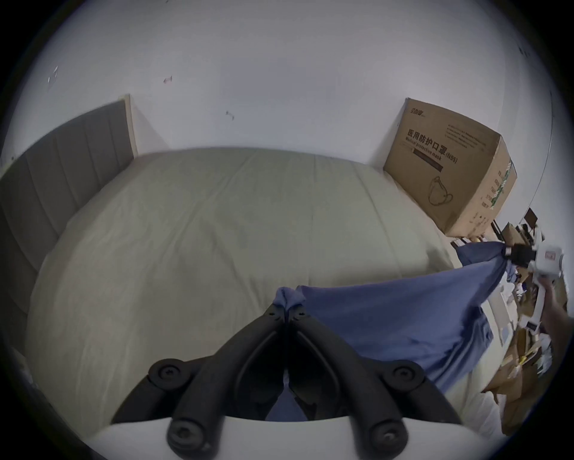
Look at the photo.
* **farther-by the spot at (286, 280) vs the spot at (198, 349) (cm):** 10.8
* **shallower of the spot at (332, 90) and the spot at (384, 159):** spot at (332, 90)
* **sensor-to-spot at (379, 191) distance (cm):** 62.7
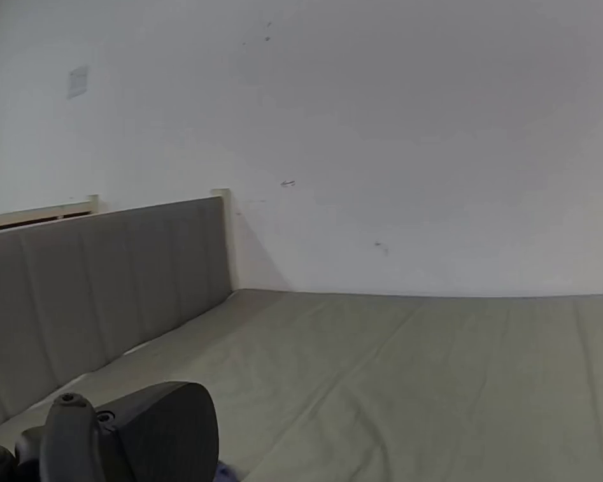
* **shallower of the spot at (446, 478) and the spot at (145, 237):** spot at (446, 478)
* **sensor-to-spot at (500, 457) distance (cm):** 41.5
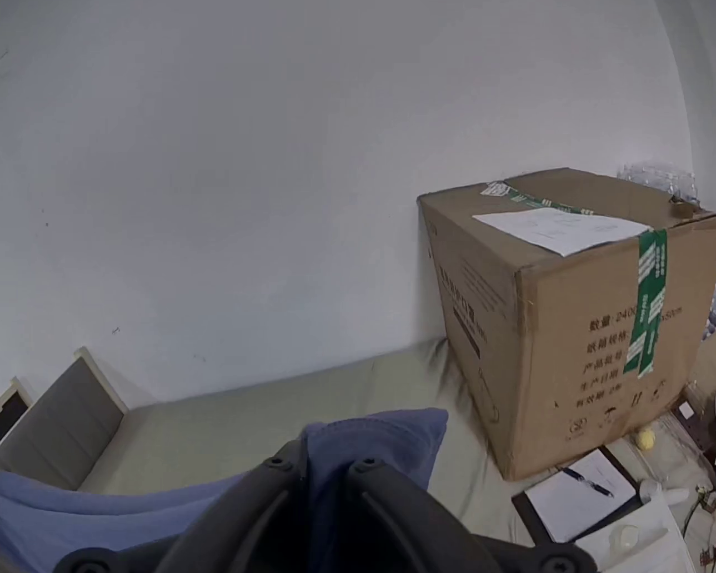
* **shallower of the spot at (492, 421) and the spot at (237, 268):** spot at (492, 421)
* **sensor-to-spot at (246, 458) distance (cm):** 79.5
